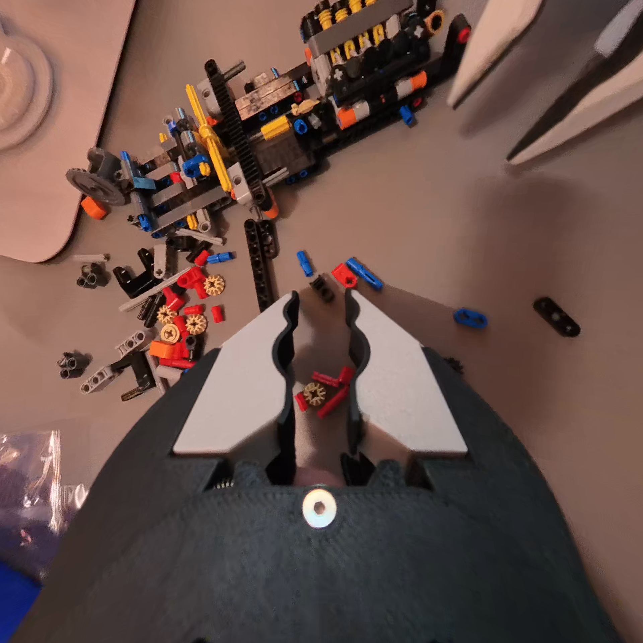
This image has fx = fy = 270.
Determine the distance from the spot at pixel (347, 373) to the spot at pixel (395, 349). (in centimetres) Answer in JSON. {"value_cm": 5.7}
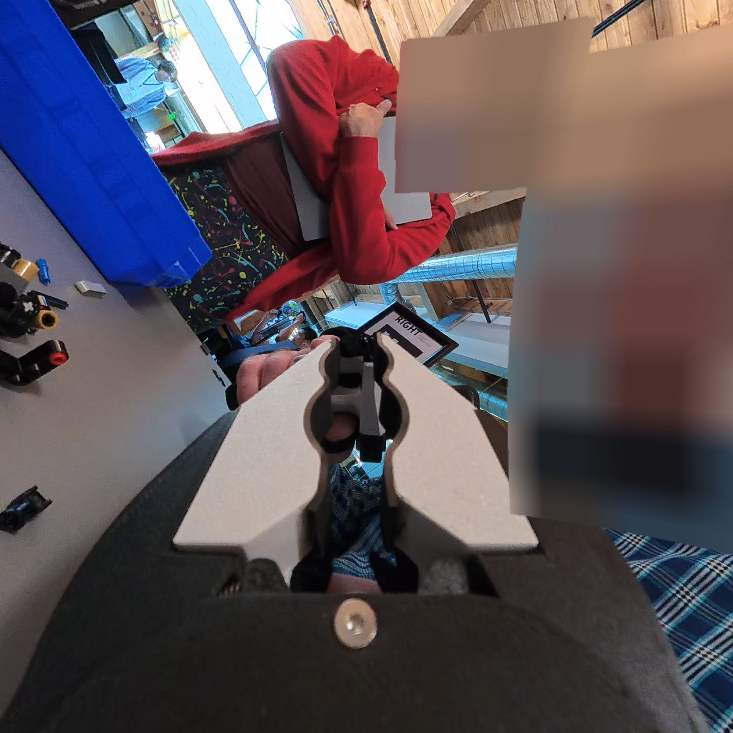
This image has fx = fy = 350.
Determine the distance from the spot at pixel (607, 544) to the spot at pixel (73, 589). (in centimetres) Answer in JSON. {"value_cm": 9.0}
